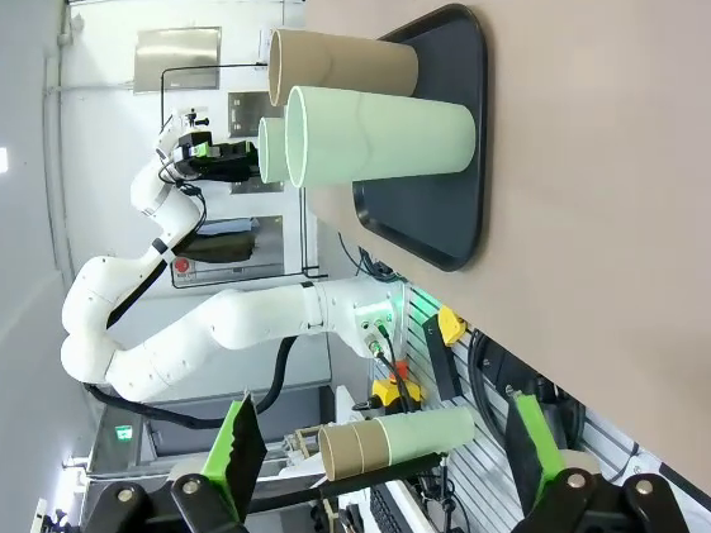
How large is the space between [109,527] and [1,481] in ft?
9.808

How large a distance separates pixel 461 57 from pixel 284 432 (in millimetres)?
4955

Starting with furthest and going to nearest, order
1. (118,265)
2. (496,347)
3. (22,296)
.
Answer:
(22,296) → (118,265) → (496,347)

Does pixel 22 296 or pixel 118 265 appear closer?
pixel 118 265

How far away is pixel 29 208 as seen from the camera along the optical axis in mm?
2897

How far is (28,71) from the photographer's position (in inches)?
104.52

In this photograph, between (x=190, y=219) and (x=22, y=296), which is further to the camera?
(x=22, y=296)

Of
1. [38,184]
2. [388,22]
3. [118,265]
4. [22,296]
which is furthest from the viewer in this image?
[38,184]

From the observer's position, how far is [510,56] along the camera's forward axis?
33.6cm

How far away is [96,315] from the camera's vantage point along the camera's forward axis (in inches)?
34.12

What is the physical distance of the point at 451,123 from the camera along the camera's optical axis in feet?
1.266

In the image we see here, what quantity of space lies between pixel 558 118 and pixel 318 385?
4.645m

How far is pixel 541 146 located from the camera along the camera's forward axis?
317 millimetres

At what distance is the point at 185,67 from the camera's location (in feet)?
11.989

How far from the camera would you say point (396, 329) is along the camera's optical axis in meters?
0.953

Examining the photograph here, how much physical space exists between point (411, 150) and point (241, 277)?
403.6 cm

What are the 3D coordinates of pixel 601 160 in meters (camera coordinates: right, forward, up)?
(0.158, 0.263, 0.070)

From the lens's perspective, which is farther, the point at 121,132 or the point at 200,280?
the point at 200,280

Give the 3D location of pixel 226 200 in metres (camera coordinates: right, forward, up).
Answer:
(-1.175, 4.046, 0.600)

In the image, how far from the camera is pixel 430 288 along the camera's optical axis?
515 millimetres

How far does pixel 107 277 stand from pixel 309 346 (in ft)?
12.329

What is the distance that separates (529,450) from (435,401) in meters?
0.781

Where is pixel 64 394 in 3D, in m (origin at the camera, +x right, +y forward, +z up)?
(-2.477, 3.245, -1.052)
